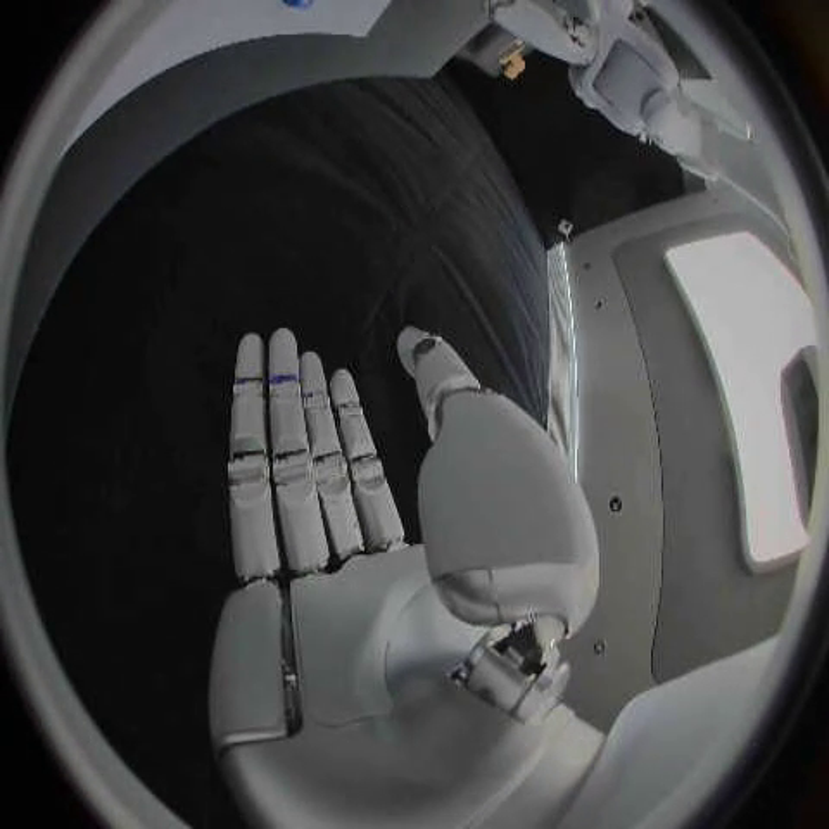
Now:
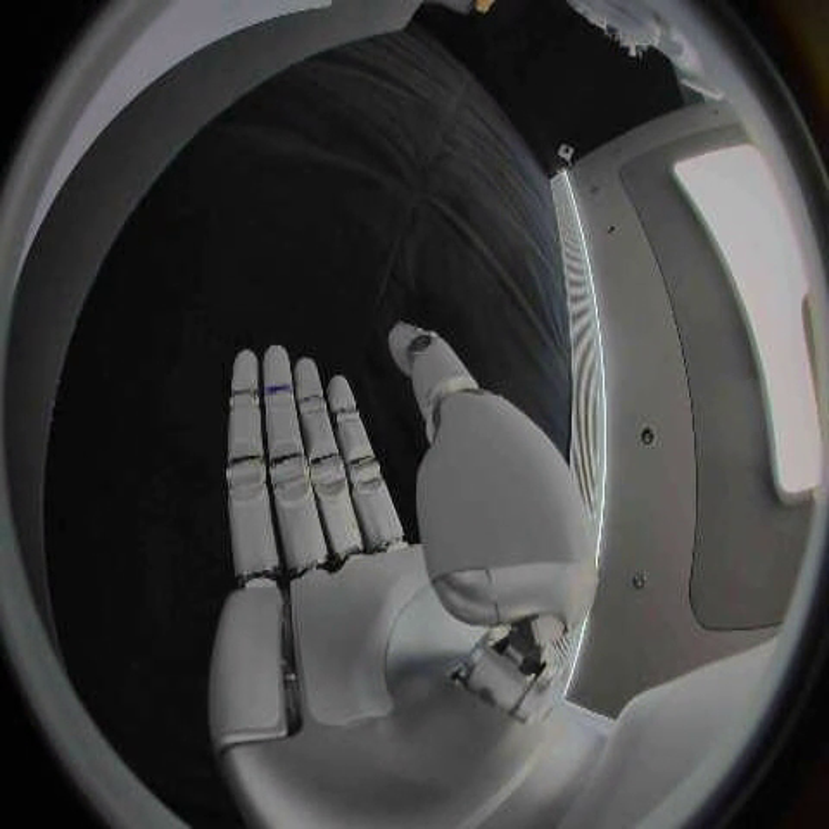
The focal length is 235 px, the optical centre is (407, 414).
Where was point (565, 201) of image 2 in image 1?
[559, 273]
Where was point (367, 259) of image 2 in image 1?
[361, 286]
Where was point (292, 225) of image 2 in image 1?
[297, 233]
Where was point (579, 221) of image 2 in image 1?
[569, 295]
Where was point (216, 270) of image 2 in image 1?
[218, 253]
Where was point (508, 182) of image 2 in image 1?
[507, 245]
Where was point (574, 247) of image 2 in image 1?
[562, 319]
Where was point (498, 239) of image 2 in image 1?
[489, 296]
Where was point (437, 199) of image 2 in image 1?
[437, 246]
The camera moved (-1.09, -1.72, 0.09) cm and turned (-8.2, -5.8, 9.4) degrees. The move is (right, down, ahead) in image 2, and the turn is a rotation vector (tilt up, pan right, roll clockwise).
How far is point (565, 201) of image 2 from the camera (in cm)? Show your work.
Same point in image 1: (559, 273)
Lens distortion: too large to triangulate
Estimated depth ≈ 150.2 cm
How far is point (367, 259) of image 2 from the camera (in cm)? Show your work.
Same point in image 1: (361, 286)
Lens distortion: too large to triangulate
Estimated depth ≈ 55.7 cm
